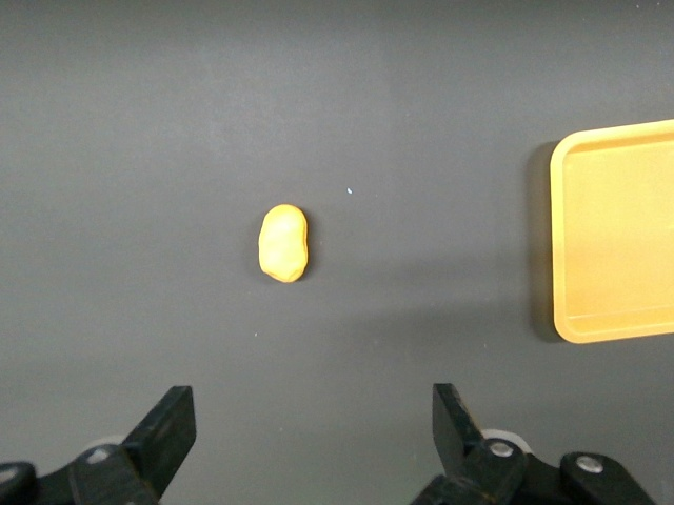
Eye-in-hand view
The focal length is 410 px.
If a curtain were drawn across the photo starting from the right edge, would the tray @ (612,174) be hidden before the centre is?
yes

Hit the tray @ (612,174) sideways toward the nearest side edge of the frame. Which way is that, right or left?
right

